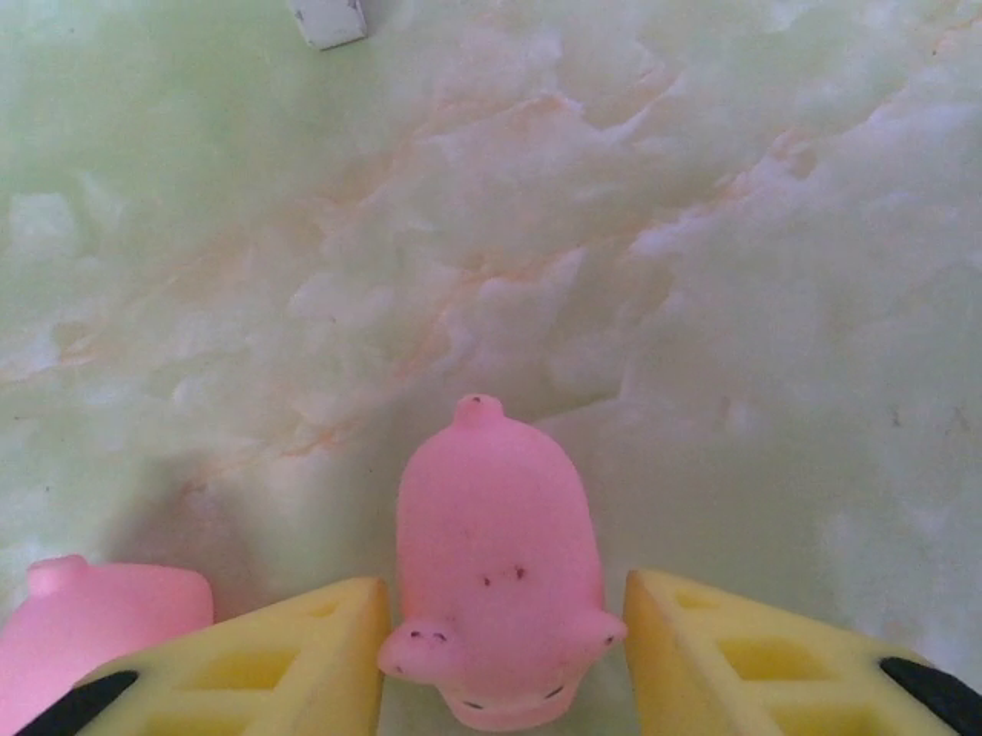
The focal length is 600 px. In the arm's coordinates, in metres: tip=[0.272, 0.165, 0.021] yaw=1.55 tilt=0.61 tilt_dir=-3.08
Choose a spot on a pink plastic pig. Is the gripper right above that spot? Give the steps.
Pink plastic pig: pixel (507, 627)
Going straight down, the gripper lands at: (506, 602)
Error right in the picture ≈ 0.001 m
Error up in the picture ≈ -0.001 m
Picture right, in the arm's axes = (cos(yaw), sin(yaw)) = (cos(1.55), sin(1.55)) = (0.021, 1.000)
Picture up, in the arm's axes = (-sin(yaw), cos(yaw)) = (-1.000, 0.021)
Move = error right × picture right + error up × picture up = 0.001 × (0.021, 1.000) + (-0.001) × (-1.000, 0.021) = (0.001, 0.001) m
Goal = tip + move = (0.272, 0.165) + (0.001, 0.001) = (0.273, 0.166) m
Distance to move = √(0.001² + 0.001²) = 0.001 m
Lined up (within 0.02 m)? 0.001 < 0.02, so yes
